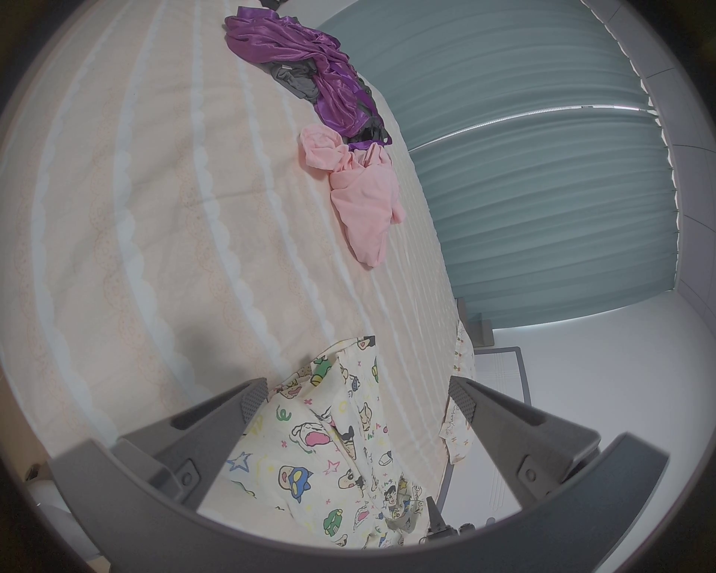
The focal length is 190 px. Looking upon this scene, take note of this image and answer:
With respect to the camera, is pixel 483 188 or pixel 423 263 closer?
pixel 423 263

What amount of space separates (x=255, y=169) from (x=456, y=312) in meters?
1.343

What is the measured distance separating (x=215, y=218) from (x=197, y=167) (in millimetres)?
56

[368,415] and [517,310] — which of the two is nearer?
[368,415]

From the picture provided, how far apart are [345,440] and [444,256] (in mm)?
1552

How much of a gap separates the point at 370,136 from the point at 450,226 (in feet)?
3.987

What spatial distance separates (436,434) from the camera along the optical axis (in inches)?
22.41

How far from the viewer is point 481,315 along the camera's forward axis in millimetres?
1568

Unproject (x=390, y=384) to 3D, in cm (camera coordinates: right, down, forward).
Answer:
(6.6, 18.8, 34.7)

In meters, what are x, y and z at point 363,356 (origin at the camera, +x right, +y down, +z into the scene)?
(0.010, 0.102, 0.271)

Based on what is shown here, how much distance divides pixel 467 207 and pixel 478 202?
9.1 centimetres

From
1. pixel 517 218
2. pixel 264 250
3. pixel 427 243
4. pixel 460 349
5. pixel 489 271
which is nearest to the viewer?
pixel 264 250

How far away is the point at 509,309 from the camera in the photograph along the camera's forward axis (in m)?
1.414

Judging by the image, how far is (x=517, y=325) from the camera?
140.2cm

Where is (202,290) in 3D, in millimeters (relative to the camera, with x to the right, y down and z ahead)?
(-124, 3, 130)

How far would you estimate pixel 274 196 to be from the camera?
20.4cm

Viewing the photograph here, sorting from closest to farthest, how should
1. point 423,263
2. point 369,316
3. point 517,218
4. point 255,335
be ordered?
1. point 255,335
2. point 369,316
3. point 423,263
4. point 517,218

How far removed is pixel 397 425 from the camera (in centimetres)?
34.4

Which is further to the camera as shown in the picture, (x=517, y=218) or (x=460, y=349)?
(x=517, y=218)

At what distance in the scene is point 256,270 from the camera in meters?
0.175

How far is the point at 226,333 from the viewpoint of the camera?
0.141 metres

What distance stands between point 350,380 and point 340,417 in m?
0.067

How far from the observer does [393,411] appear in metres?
0.342
